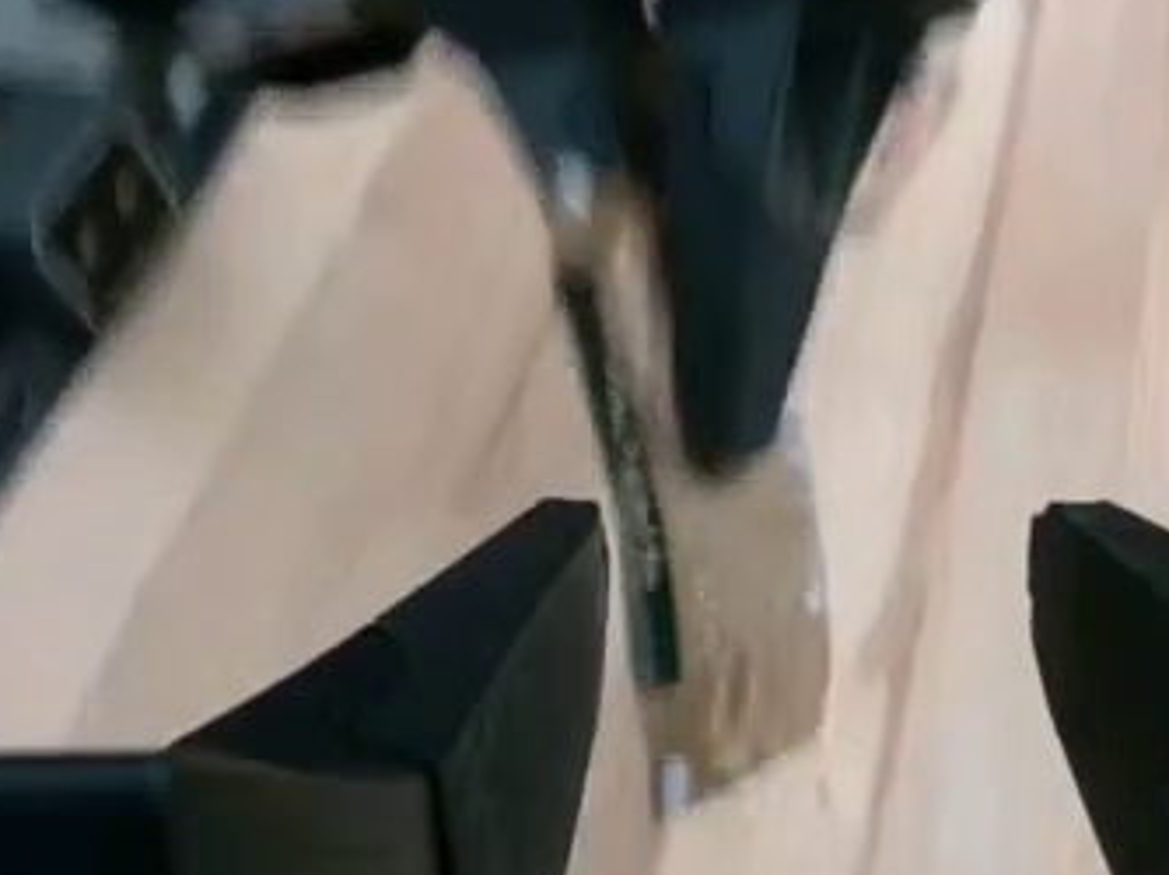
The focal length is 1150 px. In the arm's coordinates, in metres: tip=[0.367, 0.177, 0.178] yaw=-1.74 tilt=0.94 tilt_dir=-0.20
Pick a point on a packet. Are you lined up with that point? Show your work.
Packet: pixel (687, 586)
Spot straight below the gripper: (791, 633)
Offset right in the picture ~ -0.013 m
Offset up in the picture ~ 0.002 m
Picture right, in the arm's axes = (cos(yaw), sin(yaw)) = (cos(-1.74), sin(-1.74)) = (-0.168, -0.986)
Picture up, in the arm's axes = (-sin(yaw), cos(yaw)) = (0.986, -0.168)
Move = offset right * picture right + offset up * picture up = -0.013 * (-0.168, -0.986) + 0.002 * (0.986, -0.168) = (0.004, 0.012) m
Goal = tip + move = (0.367, 0.177) + (0.004, 0.012) = (0.371, 0.189) m
Length of the move = sqrt(0.004**2 + 0.012**2) = 0.013 m
Lined up (within 0.02 m)? 0.013 < 0.02, so yes
